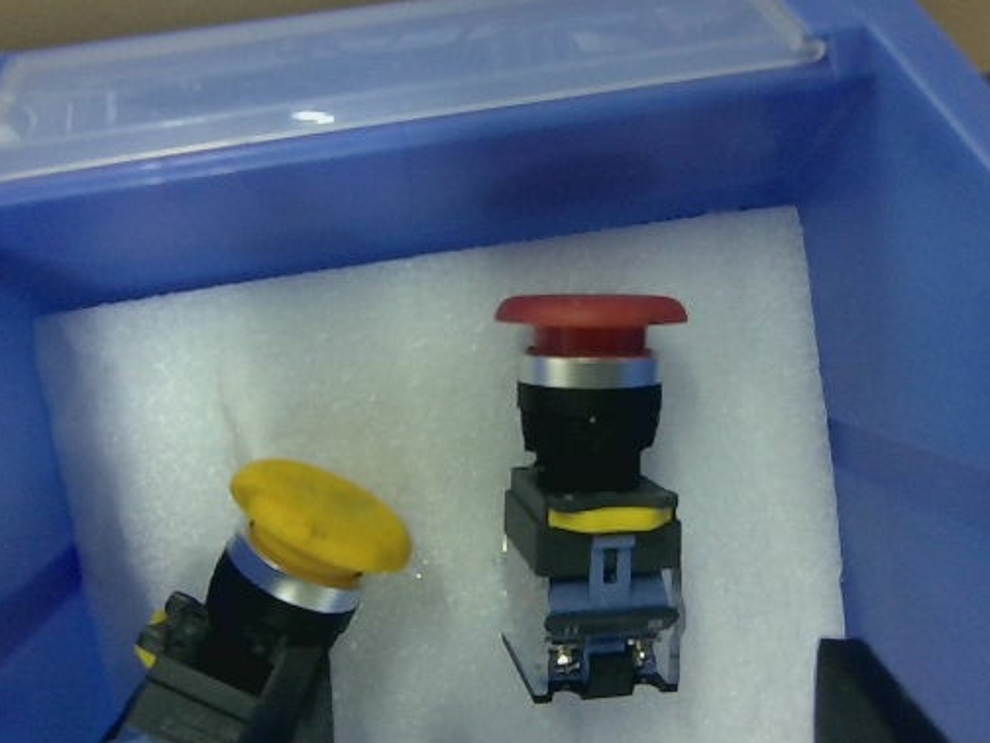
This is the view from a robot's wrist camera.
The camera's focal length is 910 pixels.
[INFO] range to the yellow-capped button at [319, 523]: 17 centimetres
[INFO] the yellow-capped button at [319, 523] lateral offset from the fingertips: 5 centimetres left
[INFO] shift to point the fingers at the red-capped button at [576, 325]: 0 centimetres right, then 6 centimetres up
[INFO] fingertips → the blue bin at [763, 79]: 11 centimetres
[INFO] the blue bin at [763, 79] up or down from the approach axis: up
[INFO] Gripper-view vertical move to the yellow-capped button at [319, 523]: up
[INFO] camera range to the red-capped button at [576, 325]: 17 centimetres
